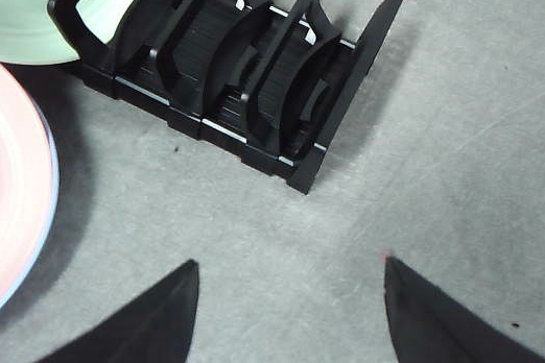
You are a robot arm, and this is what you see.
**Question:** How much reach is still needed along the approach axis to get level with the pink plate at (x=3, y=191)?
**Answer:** 161mm

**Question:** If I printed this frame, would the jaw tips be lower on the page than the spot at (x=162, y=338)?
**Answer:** no

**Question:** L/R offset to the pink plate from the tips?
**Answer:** 177mm left

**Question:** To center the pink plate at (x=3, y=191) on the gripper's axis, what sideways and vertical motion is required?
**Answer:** 177mm left; 50mm down

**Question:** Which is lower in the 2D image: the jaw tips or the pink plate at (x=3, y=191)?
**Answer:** the jaw tips

